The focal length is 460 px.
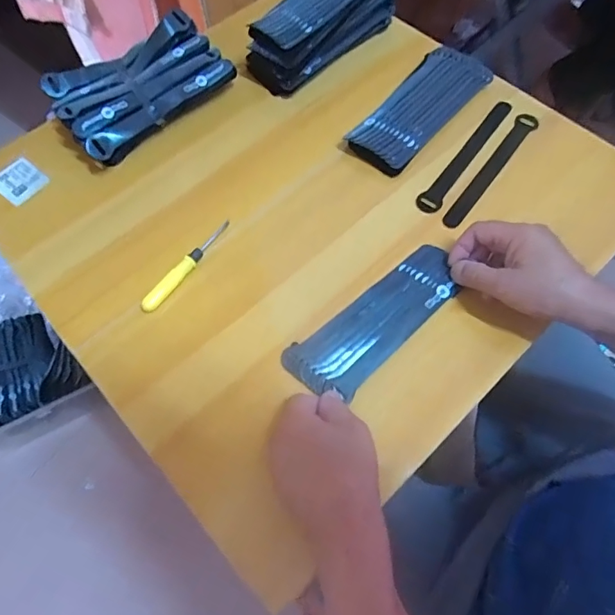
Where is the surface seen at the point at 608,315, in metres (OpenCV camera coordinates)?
(0.241, 0.006, 0.371)

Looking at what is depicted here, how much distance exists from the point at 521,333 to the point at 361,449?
0.692ft

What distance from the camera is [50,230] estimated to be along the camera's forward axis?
503 mm

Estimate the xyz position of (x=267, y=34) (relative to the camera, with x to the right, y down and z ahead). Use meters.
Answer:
(-0.046, -0.316, 0.537)

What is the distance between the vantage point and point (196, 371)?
1.395 feet

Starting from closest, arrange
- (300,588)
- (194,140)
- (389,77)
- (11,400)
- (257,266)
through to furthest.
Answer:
(300,588), (257,266), (194,140), (389,77), (11,400)

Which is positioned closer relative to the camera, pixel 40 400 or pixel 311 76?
pixel 311 76

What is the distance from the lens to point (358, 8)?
587 millimetres

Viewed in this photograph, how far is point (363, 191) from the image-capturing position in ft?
1.727

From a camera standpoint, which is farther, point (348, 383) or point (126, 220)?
point (126, 220)

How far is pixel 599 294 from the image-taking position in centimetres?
37.3

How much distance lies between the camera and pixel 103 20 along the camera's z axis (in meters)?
0.714

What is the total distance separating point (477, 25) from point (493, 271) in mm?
1314

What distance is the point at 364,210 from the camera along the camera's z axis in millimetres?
510

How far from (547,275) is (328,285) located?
20.3 cm

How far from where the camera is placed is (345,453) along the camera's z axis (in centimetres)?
33.4

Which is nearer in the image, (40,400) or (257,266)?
(257,266)

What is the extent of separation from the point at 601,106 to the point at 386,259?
110.2 cm

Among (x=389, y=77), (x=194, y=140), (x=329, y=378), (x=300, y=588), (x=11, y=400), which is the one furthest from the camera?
(x=11, y=400)

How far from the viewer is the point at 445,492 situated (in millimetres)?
539

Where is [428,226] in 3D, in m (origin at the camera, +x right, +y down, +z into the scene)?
(0.132, -0.088, 0.504)

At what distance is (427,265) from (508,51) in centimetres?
92.2

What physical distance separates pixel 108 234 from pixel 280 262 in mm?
194
